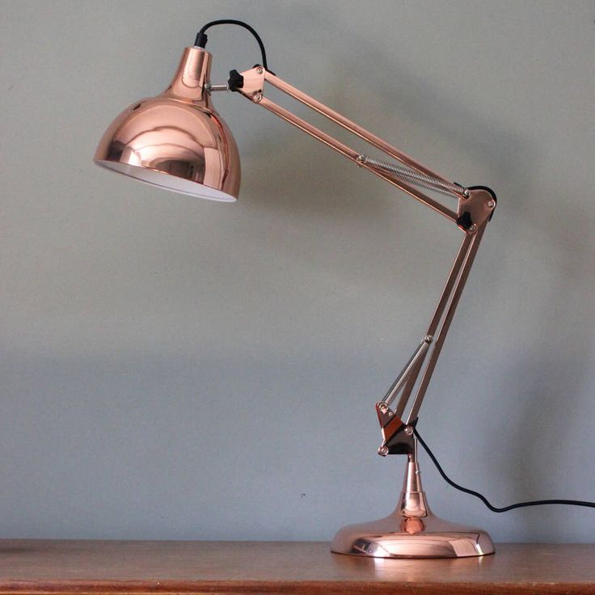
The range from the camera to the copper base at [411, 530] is 1.21m.
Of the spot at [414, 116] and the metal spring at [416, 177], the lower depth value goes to the metal spring at [416, 177].
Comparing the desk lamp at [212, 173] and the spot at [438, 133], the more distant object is the spot at [438, 133].
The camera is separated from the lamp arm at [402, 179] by 1.25m.
